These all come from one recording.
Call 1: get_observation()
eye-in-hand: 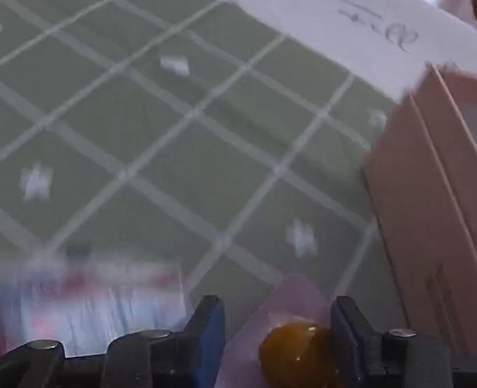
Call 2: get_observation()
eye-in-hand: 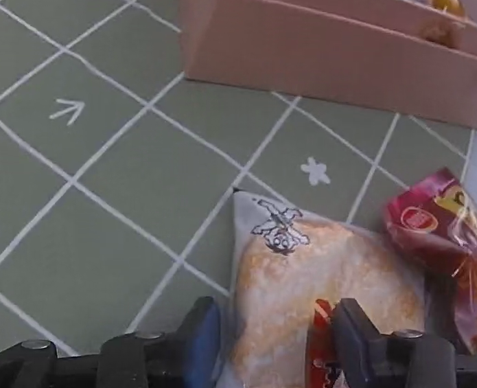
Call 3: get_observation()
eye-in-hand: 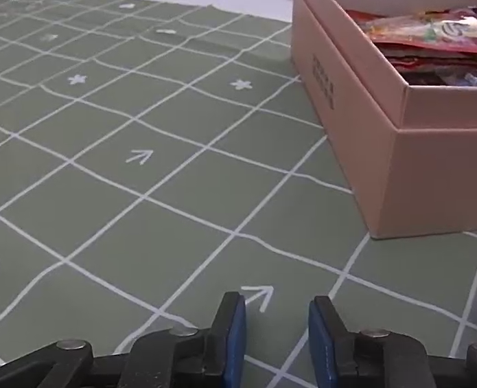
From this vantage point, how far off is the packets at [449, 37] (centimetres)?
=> approximately 25.6 centimetres
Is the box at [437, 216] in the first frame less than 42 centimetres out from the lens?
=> yes
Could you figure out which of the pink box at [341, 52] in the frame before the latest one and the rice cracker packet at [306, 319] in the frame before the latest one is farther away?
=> the pink box
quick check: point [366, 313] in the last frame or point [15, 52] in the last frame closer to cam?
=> point [366, 313] in the last frame
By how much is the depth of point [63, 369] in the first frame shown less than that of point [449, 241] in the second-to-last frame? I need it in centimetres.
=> 9.8 centimetres
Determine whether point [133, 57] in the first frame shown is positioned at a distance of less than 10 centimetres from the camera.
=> no
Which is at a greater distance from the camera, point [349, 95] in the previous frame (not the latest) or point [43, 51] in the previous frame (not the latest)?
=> point [349, 95] in the previous frame (not the latest)
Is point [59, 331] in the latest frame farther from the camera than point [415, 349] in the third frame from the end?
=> yes
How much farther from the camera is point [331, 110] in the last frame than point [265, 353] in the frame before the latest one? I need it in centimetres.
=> 11.3 centimetres
